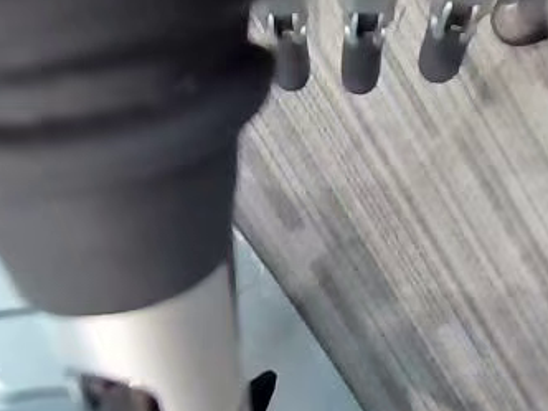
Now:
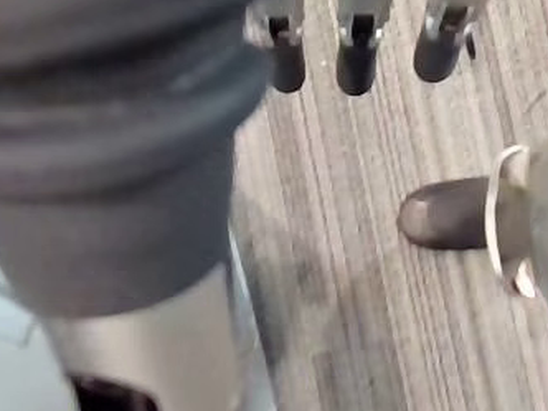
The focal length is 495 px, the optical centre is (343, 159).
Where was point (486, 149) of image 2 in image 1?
hidden
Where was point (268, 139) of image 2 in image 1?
hidden
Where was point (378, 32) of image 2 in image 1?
on the gripper
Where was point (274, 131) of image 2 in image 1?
hidden
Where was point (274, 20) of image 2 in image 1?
on the gripper
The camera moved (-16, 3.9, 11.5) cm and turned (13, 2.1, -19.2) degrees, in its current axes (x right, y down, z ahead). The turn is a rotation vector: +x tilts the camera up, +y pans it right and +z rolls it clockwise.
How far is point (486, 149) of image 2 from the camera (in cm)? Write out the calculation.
Match in image 1: hidden, so can't triangulate
Depth by eye ≈ 51.7 cm
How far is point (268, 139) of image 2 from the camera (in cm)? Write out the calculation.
Match in image 1: hidden, so can't triangulate
Depth by eye ≈ 57.8 cm
